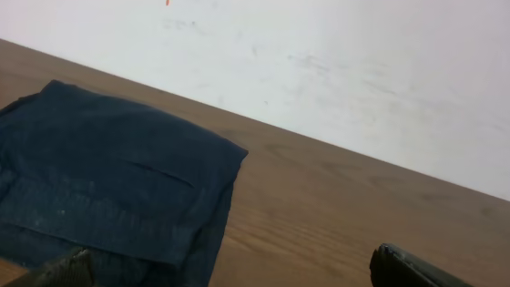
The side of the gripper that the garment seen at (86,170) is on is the left.
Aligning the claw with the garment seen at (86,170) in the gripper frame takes 14.0 cm to the left and 6.4 cm down.
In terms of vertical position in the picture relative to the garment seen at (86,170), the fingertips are further down.
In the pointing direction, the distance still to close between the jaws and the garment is 17.7 cm.
